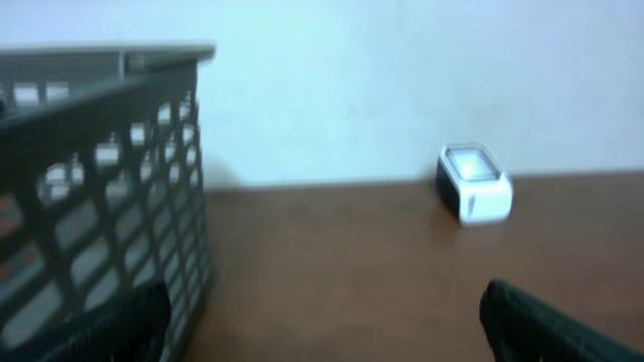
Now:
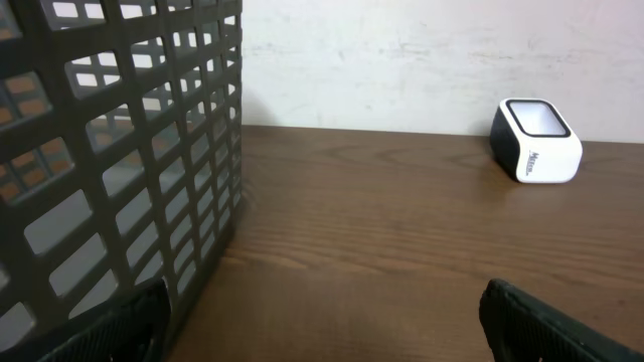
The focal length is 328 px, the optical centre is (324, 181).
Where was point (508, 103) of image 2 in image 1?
[447, 152]
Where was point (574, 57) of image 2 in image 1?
[497, 108]
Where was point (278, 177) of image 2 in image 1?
[243, 239]
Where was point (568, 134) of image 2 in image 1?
[498, 177]
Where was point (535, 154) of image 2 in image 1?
[473, 198]
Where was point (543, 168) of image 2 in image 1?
[481, 210]
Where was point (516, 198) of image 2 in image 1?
[461, 239]
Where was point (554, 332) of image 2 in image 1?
on the gripper
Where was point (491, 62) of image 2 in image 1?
[429, 116]
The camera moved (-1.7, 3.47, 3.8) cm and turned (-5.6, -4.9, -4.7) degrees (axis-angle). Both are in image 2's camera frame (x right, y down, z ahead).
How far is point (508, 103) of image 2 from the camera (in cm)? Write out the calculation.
Match in image 1: (447, 152)
Lens distortion: small
With the camera's turn undone = (447, 152) rotated by (5.6, 4.9, 4.7) degrees = (485, 130)
Disparity in y = 130 - 103 = 27 px
Pixels from centre = 130 - 181 = -51 px
Depth = (focal length * move down - pixels from centre * move ahead) / disparity = (328 * 3.47 - (-51) * 3.8) / 27 = (1138.16 - (-193.8)) / 27 = 1331.96 / 27 = 49.3 cm
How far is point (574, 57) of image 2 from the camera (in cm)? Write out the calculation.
Match in image 1: (497, 108)
Lens distortion: small
With the camera's turn undone = (497, 108) rotated by (5.6, 4.9, 4.7) degrees = (547, 86)
Disparity in y = 86 - 57 = 29 px
Pixels from centre = 86 - 181 = -95 px
Depth = (focal length * move down - pixels from centre * move ahead) / disparity = (328 * 3.47 - (-95) * 3.8) / 29 = (1138.16 - (-361)) / 29 = 1499.16 / 29 = 51.7 cm
